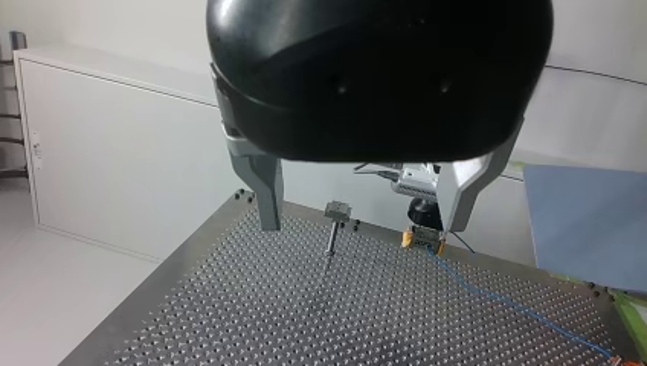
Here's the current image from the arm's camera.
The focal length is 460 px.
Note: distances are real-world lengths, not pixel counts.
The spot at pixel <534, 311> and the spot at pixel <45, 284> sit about 1.53 m from each other.
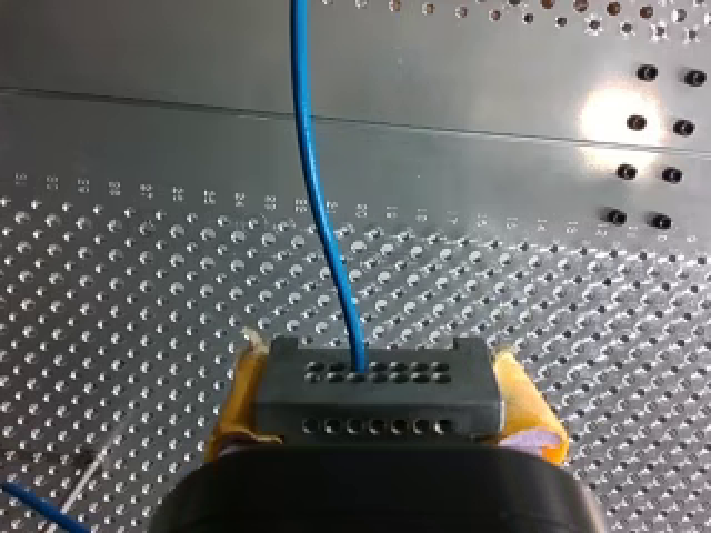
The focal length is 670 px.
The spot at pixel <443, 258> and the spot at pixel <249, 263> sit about 0.13 m from each other.
